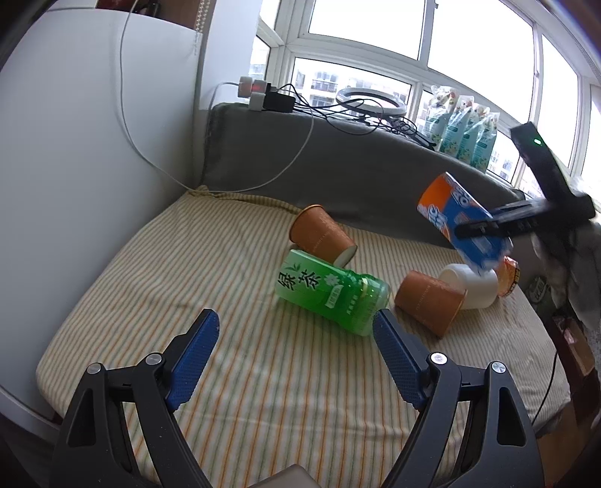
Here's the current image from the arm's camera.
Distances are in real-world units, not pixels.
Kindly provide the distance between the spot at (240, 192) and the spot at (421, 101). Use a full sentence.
The distance of the spot at (240, 192) from the spot at (421, 101) is about 109.2 centimetres.
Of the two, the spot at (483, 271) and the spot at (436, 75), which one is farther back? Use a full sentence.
Between the spot at (436, 75) and the spot at (483, 271), the one that lies farther from the camera is the spot at (436, 75).
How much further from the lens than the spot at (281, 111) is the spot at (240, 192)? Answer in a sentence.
The depth of the spot at (240, 192) minus the depth of the spot at (281, 111) comes out to 7.6 centimetres.
